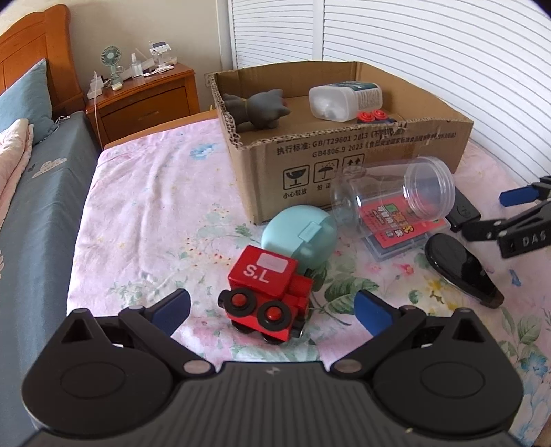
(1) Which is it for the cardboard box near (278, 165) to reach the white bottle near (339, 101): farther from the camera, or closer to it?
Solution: farther
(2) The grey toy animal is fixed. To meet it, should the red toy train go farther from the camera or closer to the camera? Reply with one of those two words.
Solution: farther
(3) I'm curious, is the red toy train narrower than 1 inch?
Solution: no
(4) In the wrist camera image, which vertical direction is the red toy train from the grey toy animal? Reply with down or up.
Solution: down
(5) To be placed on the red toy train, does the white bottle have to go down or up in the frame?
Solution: down
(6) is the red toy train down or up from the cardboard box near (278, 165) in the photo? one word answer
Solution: down
